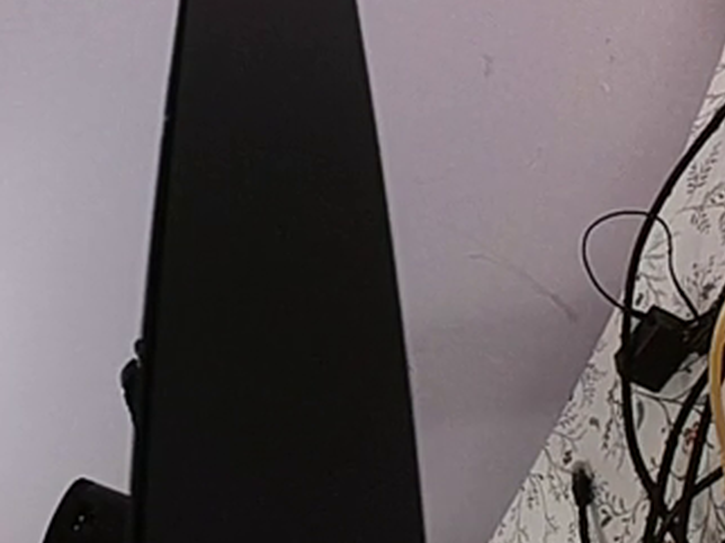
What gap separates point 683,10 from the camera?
0.634 metres

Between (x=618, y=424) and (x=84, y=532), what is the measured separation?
1.275 ft

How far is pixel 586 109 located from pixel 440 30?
0.145m

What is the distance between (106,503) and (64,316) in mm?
412

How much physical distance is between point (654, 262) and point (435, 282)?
0.192 meters

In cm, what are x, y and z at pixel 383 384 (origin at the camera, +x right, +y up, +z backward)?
(0.2, -1.0, -7.0)

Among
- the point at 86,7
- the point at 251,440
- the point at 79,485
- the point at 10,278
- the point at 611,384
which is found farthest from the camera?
the point at 10,278

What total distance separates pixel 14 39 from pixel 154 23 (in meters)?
0.129

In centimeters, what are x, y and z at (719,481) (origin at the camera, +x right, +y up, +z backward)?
(20.4, -11.5, -39.2)

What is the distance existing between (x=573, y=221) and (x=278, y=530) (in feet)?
2.103

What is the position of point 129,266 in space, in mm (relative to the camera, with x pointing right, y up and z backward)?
(-205, 4, -656)

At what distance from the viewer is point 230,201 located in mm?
79

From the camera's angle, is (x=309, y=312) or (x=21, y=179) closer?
(x=309, y=312)

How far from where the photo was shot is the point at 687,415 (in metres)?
0.428

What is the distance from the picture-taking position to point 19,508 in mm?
697

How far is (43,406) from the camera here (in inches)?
26.76

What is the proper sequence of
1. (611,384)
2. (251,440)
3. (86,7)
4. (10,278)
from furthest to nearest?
(10,278) → (86,7) → (611,384) → (251,440)

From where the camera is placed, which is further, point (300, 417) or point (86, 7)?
point (86, 7)

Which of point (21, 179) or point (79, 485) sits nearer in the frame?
point (79, 485)

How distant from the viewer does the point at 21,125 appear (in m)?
0.625

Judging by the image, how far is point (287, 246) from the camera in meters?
0.077

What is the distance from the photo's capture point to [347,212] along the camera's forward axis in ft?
0.262

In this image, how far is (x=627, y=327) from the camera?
515 millimetres
